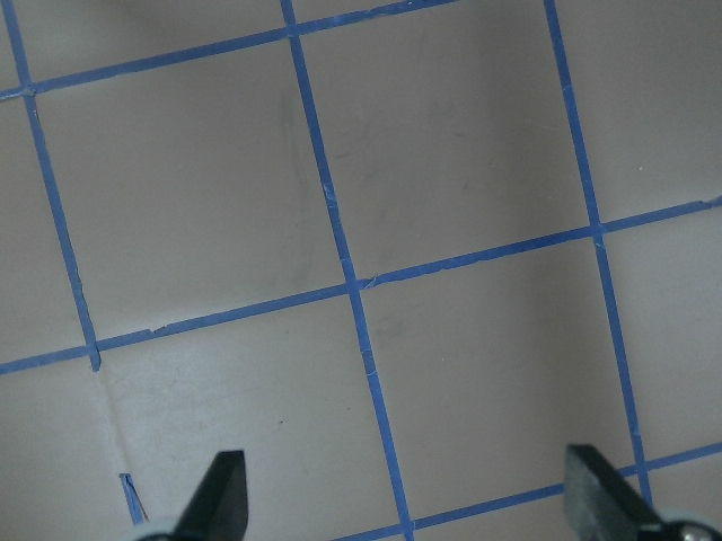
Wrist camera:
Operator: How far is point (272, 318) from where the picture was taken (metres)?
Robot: 0.489 metres
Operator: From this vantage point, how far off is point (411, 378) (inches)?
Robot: 19.6 inches
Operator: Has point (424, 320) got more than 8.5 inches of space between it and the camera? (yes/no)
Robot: yes
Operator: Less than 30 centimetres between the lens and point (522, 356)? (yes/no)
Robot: no
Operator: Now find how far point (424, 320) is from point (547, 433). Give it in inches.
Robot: 6.4 inches
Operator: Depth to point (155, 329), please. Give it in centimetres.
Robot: 48.5 centimetres
